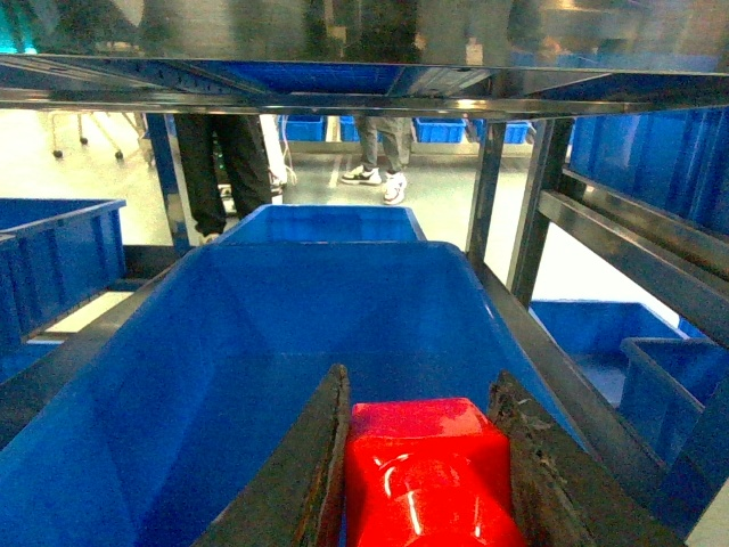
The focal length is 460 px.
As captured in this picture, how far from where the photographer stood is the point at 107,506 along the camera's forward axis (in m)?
0.331

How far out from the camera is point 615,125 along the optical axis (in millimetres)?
803

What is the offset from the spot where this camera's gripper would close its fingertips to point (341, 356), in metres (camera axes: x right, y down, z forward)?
(-0.050, 0.077, 0.528)

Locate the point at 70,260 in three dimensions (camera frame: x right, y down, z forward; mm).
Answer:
(-571, -45, 865)

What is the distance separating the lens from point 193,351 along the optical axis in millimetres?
505

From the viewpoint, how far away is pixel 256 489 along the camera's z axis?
6.7 cm

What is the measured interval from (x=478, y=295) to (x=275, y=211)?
674 mm

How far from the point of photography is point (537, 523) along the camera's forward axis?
0.253 feet

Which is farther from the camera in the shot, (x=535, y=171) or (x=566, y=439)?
(x=535, y=171)

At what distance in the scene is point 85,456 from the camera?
1.008ft

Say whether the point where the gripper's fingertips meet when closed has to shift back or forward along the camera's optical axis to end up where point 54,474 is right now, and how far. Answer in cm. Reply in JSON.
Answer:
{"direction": "forward", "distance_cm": 17.6}

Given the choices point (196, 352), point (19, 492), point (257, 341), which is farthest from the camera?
point (257, 341)

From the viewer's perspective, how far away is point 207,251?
568mm

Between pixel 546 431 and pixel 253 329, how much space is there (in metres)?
0.570

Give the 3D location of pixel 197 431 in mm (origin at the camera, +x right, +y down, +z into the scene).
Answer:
(-186, 158, 490)

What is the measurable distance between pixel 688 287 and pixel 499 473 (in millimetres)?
529

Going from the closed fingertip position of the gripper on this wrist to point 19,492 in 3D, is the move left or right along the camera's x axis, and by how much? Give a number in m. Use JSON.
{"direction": "left", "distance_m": 0.200}

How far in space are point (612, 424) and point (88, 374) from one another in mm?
498

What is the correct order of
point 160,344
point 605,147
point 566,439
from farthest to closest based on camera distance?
point 605,147
point 160,344
point 566,439

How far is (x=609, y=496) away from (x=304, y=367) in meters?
0.556

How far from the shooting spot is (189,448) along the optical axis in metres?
0.466

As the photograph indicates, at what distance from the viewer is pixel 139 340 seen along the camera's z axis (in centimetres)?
38.9

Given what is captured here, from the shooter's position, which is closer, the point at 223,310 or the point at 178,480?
the point at 178,480

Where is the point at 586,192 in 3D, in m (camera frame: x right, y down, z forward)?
(0.390, -0.167, 0.825)

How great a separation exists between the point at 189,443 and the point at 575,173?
80.6 cm

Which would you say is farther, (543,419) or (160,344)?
(160,344)

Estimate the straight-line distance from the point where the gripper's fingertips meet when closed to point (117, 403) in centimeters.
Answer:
32.6
